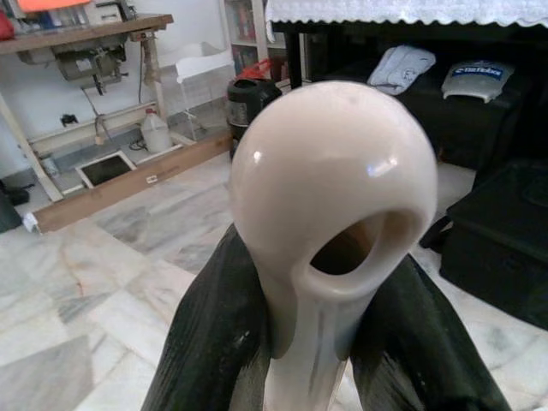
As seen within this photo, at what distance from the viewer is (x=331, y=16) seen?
1368 mm

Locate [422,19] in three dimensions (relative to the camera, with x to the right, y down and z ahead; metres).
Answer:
(0.496, -0.623, 1.161)

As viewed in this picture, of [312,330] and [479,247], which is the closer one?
[312,330]

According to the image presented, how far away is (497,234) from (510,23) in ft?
2.073

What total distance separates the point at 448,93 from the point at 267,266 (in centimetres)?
125.6

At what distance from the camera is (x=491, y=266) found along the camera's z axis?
3.060ft

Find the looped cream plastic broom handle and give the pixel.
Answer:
(333,205)

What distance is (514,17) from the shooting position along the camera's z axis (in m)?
1.005

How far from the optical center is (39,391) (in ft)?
3.024

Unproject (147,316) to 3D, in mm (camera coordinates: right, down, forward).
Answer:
(-395, 346, 1074)

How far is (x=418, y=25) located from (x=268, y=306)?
54.31 inches

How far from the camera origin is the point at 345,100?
0.062m

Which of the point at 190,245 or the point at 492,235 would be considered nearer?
the point at 492,235

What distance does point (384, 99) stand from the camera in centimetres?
6.5

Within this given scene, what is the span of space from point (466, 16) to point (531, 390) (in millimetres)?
1057

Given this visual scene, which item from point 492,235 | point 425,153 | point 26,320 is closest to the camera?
point 425,153

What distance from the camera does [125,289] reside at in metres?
1.168

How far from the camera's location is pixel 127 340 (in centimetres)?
101.6
